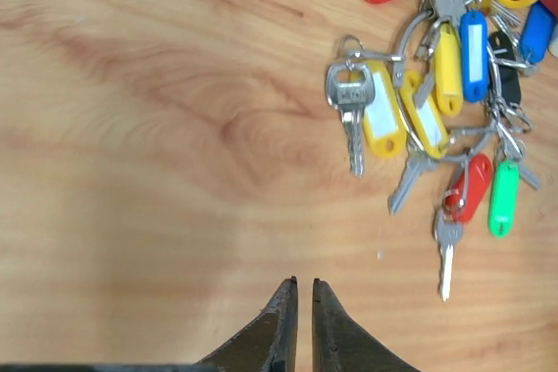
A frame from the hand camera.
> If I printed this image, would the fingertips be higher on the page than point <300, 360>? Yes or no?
yes
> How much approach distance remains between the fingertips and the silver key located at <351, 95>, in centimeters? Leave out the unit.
10.1
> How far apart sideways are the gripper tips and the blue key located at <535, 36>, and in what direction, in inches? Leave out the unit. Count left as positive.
-5.8
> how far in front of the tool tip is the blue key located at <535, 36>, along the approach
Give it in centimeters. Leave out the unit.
19.0
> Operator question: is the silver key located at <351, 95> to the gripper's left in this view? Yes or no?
no
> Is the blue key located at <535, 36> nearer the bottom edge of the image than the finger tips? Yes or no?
no
